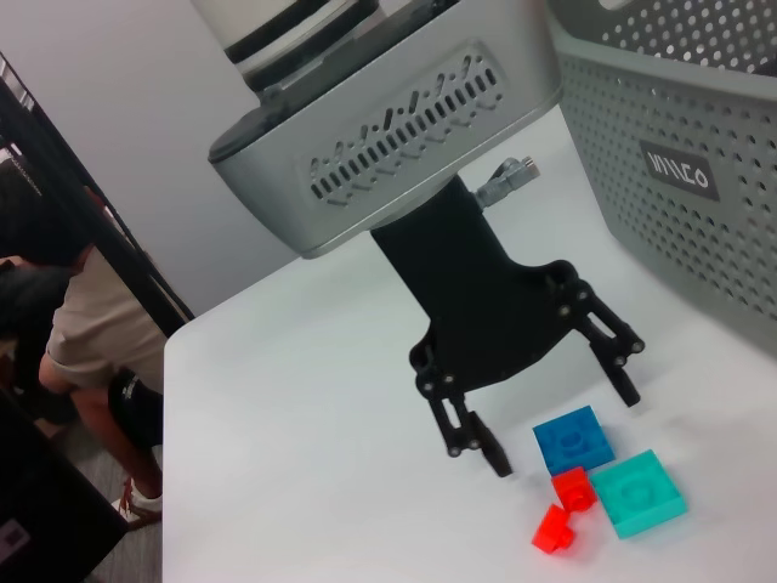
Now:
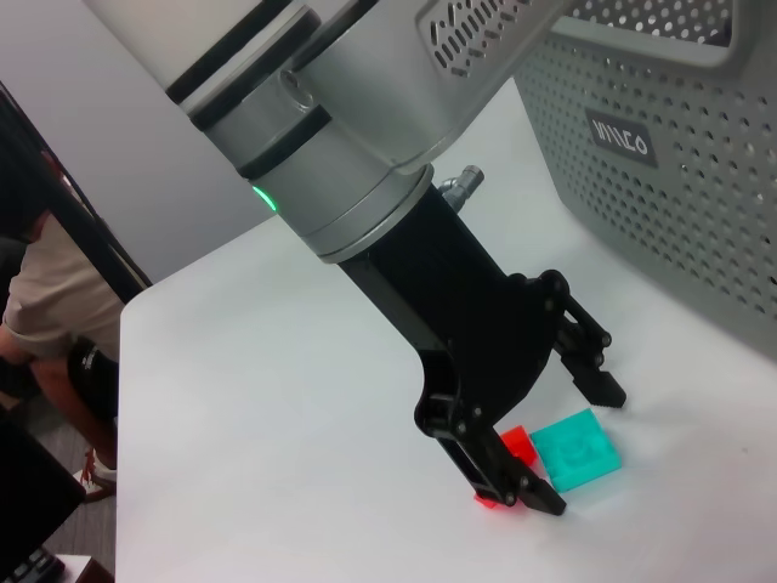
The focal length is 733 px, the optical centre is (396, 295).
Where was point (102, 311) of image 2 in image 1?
[144, 342]
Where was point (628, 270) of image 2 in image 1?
[684, 303]
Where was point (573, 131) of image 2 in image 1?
[626, 163]
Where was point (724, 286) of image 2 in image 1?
out of view
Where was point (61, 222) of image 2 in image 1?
[103, 254]
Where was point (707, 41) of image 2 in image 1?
[757, 71]
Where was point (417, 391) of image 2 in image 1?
hidden
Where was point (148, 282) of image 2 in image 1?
[190, 314]
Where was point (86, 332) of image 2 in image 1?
[128, 362]
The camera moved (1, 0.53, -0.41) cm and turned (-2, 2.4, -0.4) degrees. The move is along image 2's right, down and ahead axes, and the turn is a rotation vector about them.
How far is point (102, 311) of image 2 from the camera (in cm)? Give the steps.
Match in image 1: (144, 342)
Lens distortion: small
With the camera's turn undone = (144, 342) rotated by (2, -2.4, 0.4) degrees = (109, 315)
Disparity in x = 109 - 102 = 7 px, too small to triangulate
Depth ~ 141.1 cm
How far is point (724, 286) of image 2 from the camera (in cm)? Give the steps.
Match in image 1: out of view, so can't triangulate
Depth ~ 33.2 cm
